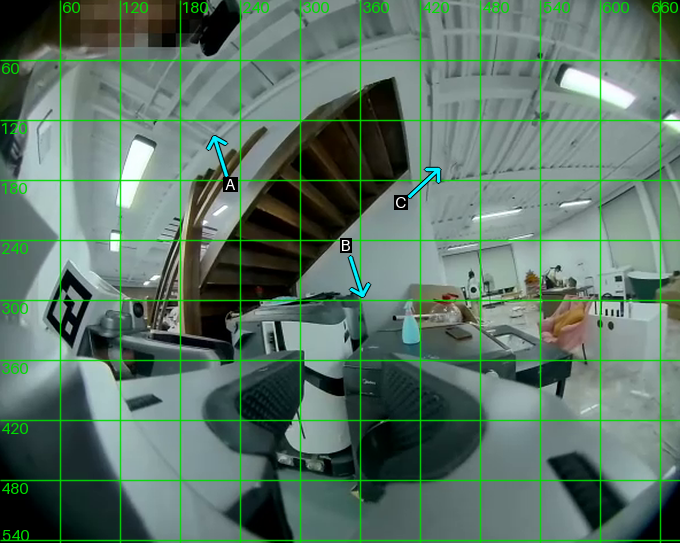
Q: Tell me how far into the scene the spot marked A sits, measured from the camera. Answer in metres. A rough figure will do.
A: 1.0m.
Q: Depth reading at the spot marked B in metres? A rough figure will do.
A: 2.1m.
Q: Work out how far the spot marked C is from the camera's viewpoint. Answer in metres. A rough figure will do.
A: 2.1m.
